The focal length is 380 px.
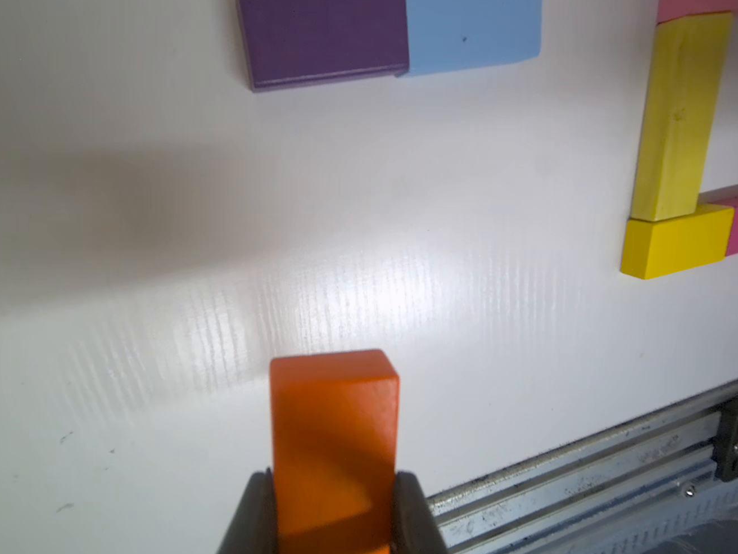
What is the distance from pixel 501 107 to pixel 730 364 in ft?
0.884

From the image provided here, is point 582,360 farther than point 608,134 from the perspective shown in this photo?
Yes

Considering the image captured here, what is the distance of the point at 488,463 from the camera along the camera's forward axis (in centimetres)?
24.4

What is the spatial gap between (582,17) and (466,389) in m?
0.179

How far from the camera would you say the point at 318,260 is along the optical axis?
16.8 cm

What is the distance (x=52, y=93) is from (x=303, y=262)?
0.105 m

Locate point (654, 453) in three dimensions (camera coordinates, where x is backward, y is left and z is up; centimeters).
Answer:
(-29.8, -20.9, -12.2)

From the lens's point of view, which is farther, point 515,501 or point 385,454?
point 515,501

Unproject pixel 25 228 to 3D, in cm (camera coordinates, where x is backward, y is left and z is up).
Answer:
(-12.6, 12.6, 1.6)

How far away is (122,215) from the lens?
13.6cm

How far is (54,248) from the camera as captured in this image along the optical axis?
13.1 cm

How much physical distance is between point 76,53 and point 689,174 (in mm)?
280

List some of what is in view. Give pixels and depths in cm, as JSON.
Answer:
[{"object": "orange block", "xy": [334, 447], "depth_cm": 7.7}, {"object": "purple block", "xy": [321, 32], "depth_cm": 13.2}]

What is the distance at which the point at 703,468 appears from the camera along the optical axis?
32.1cm

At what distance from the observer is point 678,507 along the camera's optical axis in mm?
325

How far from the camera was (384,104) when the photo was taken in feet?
0.524

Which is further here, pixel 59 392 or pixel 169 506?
pixel 169 506

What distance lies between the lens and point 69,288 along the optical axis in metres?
0.136
